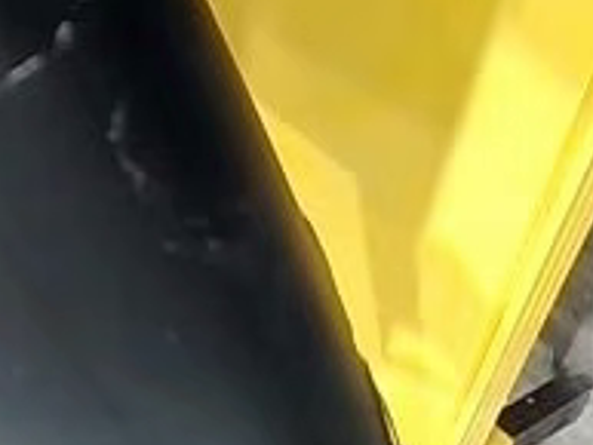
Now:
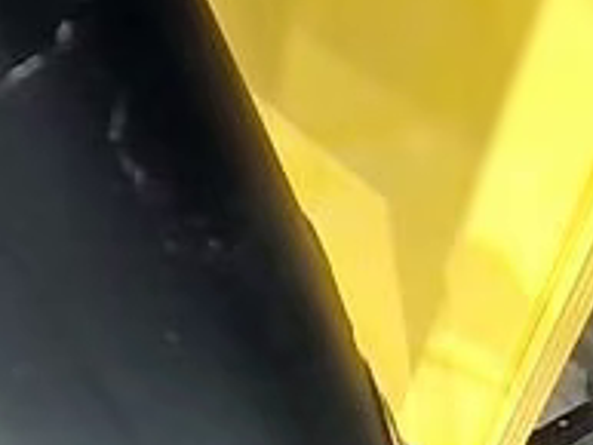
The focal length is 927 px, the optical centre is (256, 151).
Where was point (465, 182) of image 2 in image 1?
[440, 154]
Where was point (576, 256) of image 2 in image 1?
[553, 225]
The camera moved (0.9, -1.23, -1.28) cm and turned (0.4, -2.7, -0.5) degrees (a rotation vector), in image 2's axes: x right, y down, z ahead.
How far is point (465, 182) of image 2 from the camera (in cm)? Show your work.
In image 1: (440, 154)
Lens distortion: small
With the camera's turn undone = (440, 154) rotated by (-0.4, 2.7, 0.5) degrees = (486, 162)
Disparity in x = 486 - 465 = 21 px
Pixels from centre = 486 - 256 = 230 px
Depth = (focal length · move right - pixels from centre · move ahead) / disparity = (927 · 0.9 - 230 · (-1.28)) / 21 = (834.3 - (-294.4)) / 21 = 1128.7 / 21 = 53.7 cm
